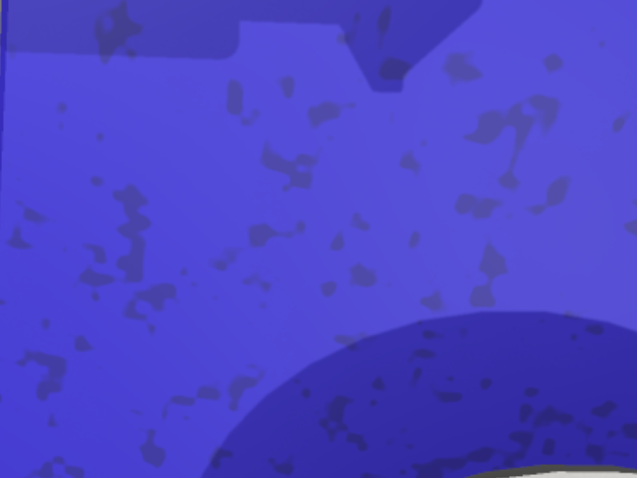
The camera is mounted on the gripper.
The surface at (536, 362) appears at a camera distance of 247mm.
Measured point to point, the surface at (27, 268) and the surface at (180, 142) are 50mm apart.
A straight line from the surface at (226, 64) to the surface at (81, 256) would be 58mm long.
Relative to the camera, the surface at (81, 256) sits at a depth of 237mm.
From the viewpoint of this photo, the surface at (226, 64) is 219mm away.
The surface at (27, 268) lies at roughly 238mm from the camera.
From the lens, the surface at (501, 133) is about 224mm away.
